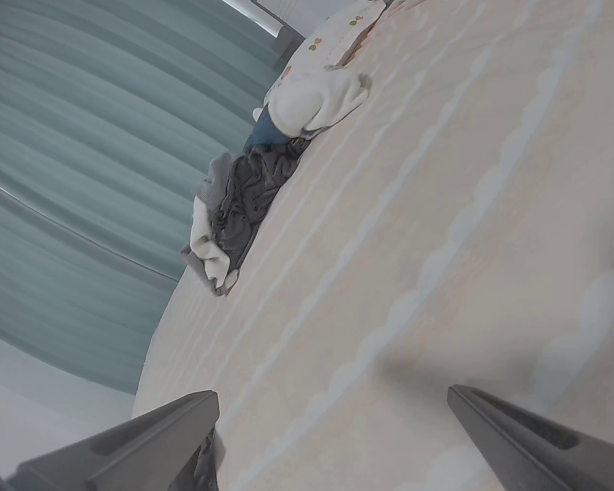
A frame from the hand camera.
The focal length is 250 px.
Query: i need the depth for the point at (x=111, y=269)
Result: Estimated at 1578 mm.
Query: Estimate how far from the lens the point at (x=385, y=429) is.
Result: 101 mm.
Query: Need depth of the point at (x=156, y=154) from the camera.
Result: Maybe 1382 mm.
